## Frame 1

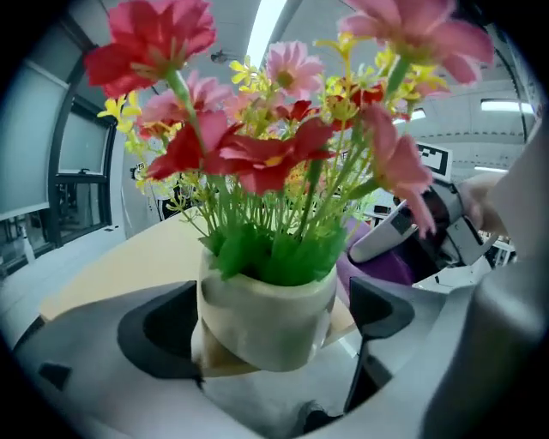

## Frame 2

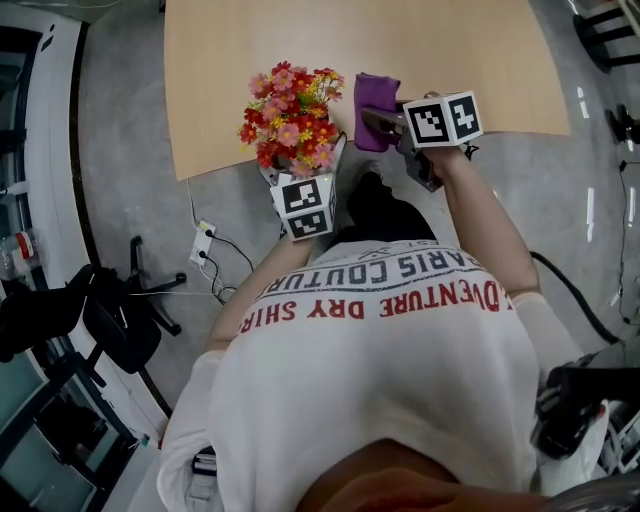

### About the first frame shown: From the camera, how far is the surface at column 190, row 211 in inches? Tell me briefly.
Depth: 27.0 inches.

